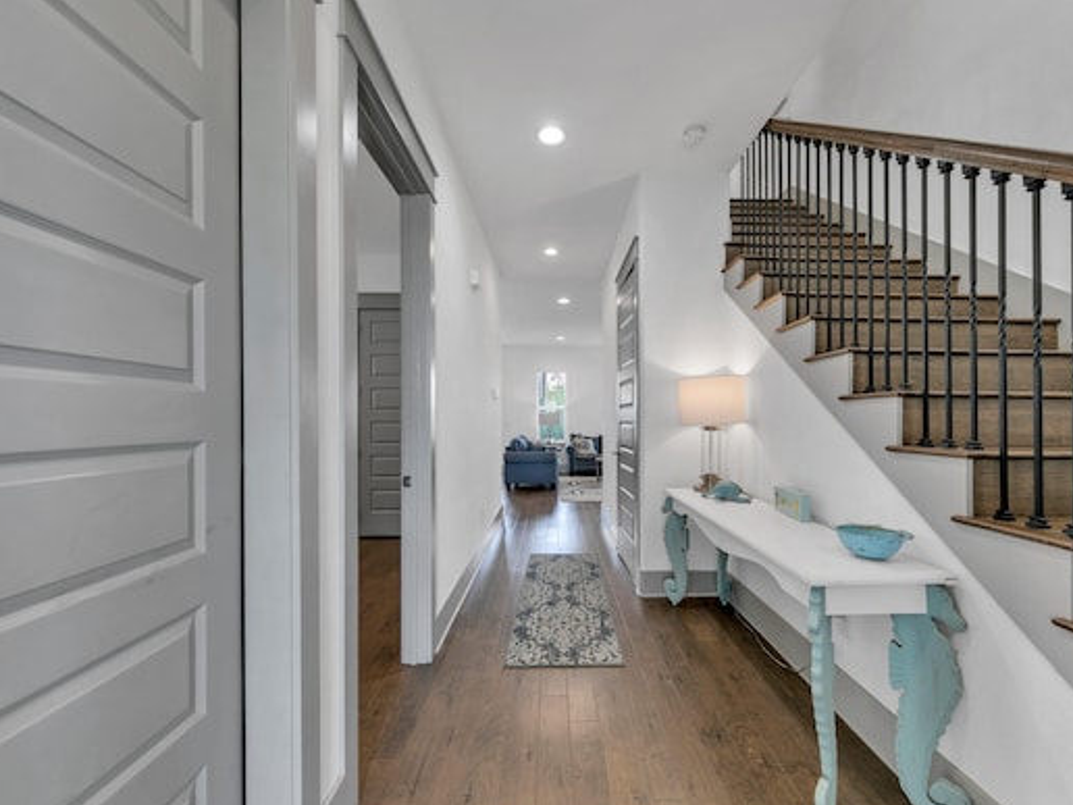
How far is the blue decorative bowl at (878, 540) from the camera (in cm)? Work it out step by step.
Opposite edges: (835, 528), (910, 541)
Actual size ≈ 22.3 cm
Apparent size = sqrt((910 - 835)^2 + (541 - 528)^2) = 76 px
Focal length ≈ 520 px
Distance from the camera = focal length * actual size / apparent size = 520 * 22.3 / 76 = 152.6 cm
